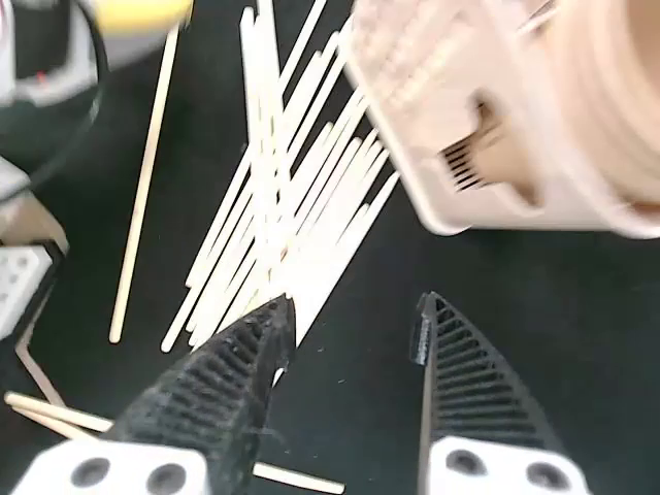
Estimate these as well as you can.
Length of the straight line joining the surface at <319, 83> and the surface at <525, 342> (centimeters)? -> I'd say 20.5 cm.
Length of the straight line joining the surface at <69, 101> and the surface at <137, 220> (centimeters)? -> I'd say 7.5 cm.
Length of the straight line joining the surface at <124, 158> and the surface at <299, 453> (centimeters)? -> I'd say 20.3 cm.
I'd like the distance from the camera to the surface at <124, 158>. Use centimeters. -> Depth: 27.1 cm.
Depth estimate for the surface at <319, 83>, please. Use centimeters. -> The camera is 27.7 cm from the surface at <319, 83>.
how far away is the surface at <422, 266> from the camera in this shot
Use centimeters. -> Roughly 28.8 cm.
